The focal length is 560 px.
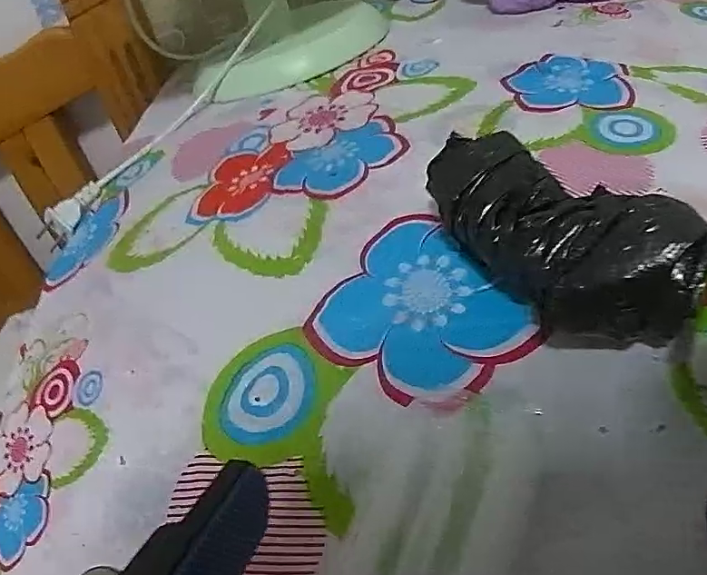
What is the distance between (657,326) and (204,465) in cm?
14.9

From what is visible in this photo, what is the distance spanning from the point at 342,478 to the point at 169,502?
6.1 cm

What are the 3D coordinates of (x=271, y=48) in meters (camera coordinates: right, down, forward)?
(-0.071, -0.185, 0.410)

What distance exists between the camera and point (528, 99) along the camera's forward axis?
11.16 inches

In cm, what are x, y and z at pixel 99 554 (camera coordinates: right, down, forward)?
(-9.1, 8.6, 16.0)

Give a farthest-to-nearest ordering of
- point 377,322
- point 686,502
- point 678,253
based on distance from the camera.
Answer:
point 377,322
point 678,253
point 686,502

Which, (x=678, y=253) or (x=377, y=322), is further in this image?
(x=377, y=322)

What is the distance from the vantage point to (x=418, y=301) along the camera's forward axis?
0.20 metres

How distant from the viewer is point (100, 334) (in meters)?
0.24

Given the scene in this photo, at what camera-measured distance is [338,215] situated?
0.820 feet

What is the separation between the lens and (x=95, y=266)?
11.38 inches

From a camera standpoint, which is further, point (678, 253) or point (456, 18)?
point (456, 18)

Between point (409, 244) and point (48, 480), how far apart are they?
0.574 ft

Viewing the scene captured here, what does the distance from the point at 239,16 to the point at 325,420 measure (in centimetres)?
48.7

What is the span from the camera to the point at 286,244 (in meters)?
0.24

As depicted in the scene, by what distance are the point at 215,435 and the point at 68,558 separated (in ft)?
0.24

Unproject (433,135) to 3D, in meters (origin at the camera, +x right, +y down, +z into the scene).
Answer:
(0.039, -0.078, 0.280)

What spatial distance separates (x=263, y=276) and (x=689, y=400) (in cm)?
16.8

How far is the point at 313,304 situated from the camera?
0.21 meters

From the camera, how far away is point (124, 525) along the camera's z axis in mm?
166

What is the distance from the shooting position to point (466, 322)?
18.3 centimetres

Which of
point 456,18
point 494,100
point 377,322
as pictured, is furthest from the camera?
point 456,18
